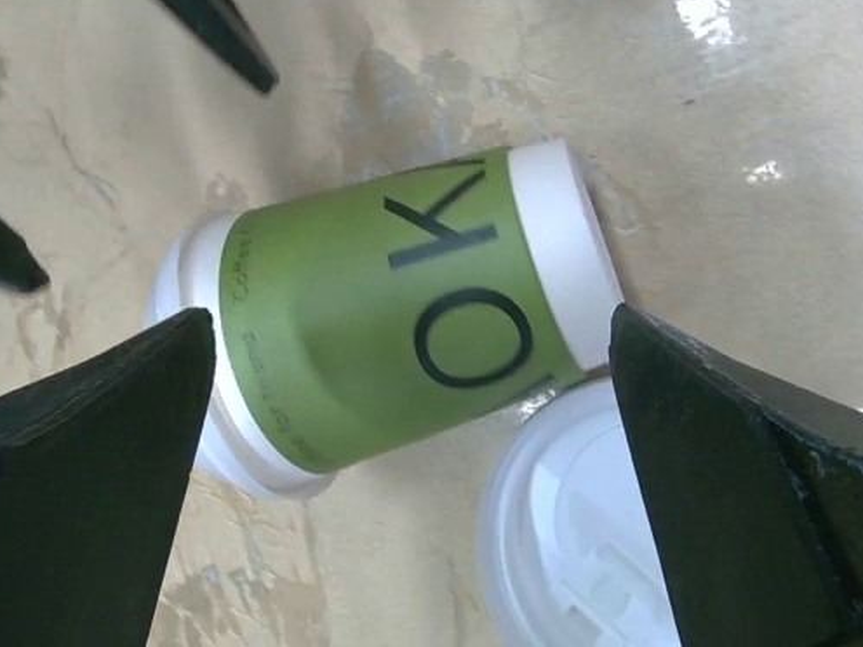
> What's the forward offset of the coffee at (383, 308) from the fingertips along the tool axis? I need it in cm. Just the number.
1.2
